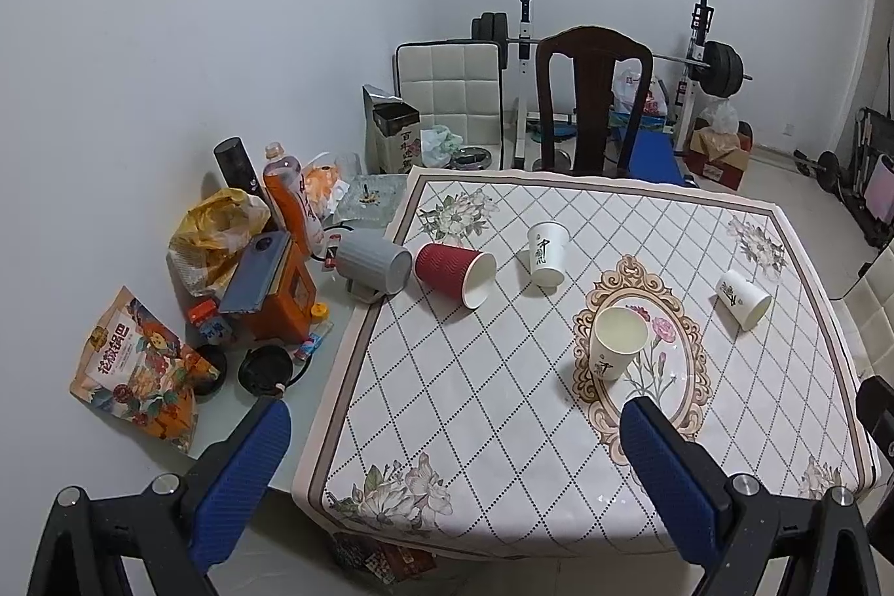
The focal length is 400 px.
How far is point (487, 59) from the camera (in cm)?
130.8
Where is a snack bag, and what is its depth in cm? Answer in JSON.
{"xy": [138, 373], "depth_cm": 40.1}
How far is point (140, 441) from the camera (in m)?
0.430
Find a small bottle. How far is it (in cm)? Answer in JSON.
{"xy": [283, 175], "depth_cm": 59.3}
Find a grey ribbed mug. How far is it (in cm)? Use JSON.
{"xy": [374, 266], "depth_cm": 59.2}
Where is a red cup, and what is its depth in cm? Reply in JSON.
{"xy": [458, 272], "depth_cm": 56.2}
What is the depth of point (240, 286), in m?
0.508
